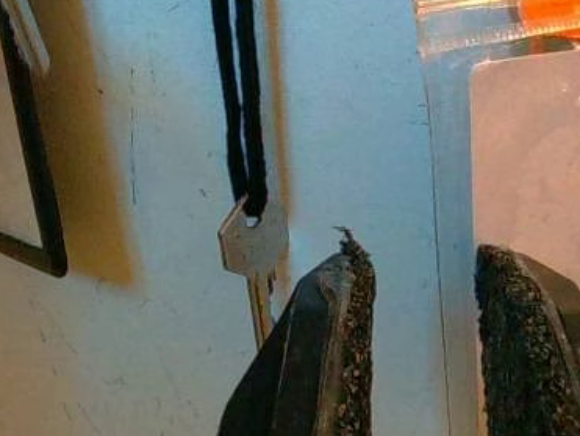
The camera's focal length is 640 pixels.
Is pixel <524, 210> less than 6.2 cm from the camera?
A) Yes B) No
B)
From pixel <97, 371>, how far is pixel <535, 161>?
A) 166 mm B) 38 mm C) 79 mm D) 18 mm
A)
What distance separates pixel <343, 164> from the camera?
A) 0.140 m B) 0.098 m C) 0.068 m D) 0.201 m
A)
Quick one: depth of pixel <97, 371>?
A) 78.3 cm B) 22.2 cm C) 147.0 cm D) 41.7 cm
B)
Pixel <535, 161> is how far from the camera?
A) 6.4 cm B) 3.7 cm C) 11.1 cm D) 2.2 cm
C)
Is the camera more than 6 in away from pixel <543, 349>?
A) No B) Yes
A)
